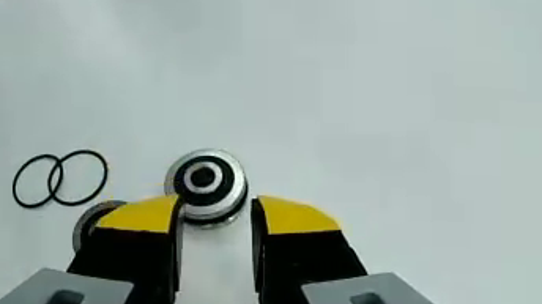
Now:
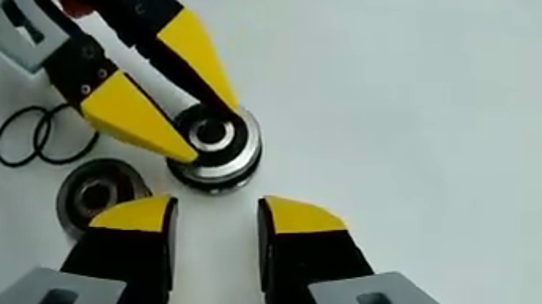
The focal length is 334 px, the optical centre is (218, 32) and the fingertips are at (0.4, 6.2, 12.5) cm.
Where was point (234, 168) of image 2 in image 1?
[223, 206]
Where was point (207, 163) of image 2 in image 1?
[200, 203]
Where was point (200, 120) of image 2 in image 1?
[194, 166]
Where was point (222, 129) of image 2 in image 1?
[212, 174]
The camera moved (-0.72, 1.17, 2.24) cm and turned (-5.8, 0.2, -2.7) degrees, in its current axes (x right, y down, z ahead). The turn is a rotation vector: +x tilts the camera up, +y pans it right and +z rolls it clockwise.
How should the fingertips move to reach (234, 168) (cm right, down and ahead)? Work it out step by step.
Same point in image 1: (223, 206)
Lens distortion: too large to triangulate
Depth by eye ≈ 12.9 cm
Right of the camera ≈ 0.7 cm
Down from the camera ≈ 5.6 cm
Offset = (right, down, depth) - fingertips = (0.7, 5.6, 12.9) - (0.4, 6.2, 12.5) = (0.3, -0.6, 0.4) cm
Between the fingers? yes
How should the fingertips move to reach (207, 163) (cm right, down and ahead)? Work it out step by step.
Same point in image 1: (200, 203)
Lens distortion: too large to triangulate
Depth by eye ≈ 13.1 cm
Right of the camera ≈ -0.5 cm
Down from the camera ≈ 5.4 cm
Offset = (right, down, depth) - fingertips = (-0.5, 5.4, 13.1) - (0.4, 6.2, 12.5) = (-0.9, -0.8, 0.6) cm
Between the fingers? maybe
